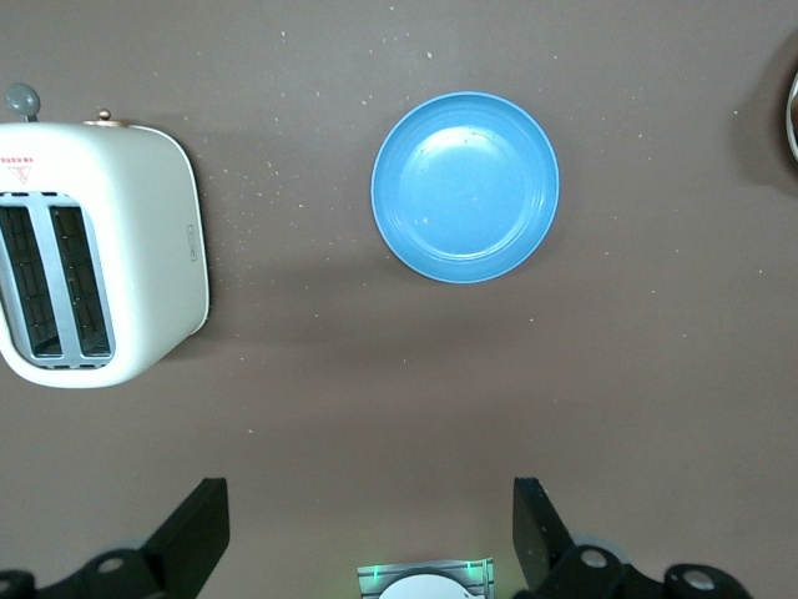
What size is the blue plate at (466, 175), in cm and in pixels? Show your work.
Physical size ≈ 19.7 cm
Opposite edges: (465, 92), (465, 282)
Apparent size = 282 − 92 = 190 px
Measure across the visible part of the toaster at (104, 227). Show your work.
Physical size ≈ 26.3 cm
Opposite edges: (104, 111), (104, 386)
Apparent size = 386 − 111 = 275 px
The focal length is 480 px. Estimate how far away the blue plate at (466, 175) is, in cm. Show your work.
Distance = focal length × physical size / apparent size = 480 × 19.7 / 190 = 49.8 cm
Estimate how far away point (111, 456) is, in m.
0.630
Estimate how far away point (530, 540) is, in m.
0.128
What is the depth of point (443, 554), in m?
0.689
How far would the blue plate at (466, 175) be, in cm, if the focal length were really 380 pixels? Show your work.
Distance = focal length × physical size / apparent size = 380 × 19.7 / 190 = 39.4 cm
